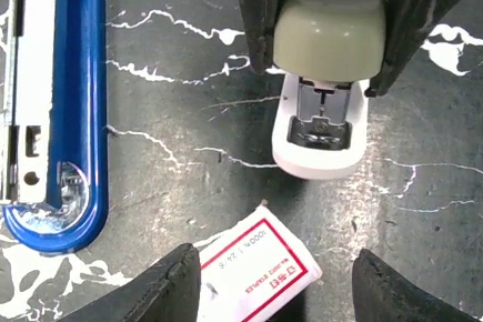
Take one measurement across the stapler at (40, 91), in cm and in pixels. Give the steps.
Actual span ≈ 3.8 cm
Opposite edges: (4, 91), (106, 91)
Span in the image = 106 - 4 = 102 px
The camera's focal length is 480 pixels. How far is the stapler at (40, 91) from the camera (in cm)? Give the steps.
Depth = focal length * actual span / span in the image = 480 * 3.8 / 102 = 17.9 cm
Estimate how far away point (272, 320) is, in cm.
19.0
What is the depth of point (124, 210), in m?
0.190
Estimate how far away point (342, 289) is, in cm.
19.5
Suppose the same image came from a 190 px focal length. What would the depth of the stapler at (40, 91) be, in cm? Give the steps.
Depth = focal length * actual span / span in the image = 190 * 3.8 / 102 = 7.1 cm
